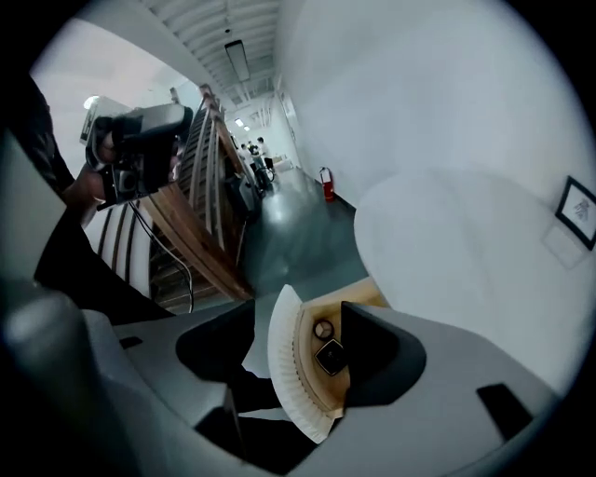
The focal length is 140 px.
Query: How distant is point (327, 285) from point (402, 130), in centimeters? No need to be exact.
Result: Approximately 109cm
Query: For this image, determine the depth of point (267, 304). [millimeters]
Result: Approximately 1014mm
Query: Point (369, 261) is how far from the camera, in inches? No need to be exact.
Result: Approximately 7in
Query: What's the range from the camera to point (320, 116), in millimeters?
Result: Approximately 1278mm
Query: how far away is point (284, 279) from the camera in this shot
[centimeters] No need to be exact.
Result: Approximately 115cm
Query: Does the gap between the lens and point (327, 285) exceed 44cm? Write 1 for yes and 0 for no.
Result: 1
